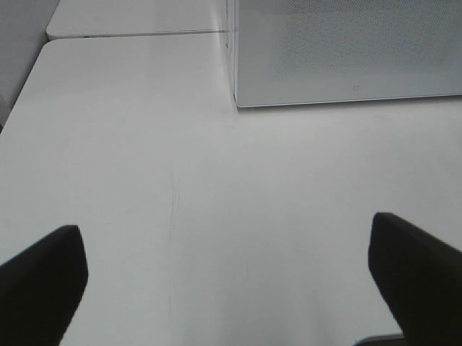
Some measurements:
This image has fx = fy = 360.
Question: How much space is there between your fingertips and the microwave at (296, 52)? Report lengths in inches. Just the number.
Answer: 15.6

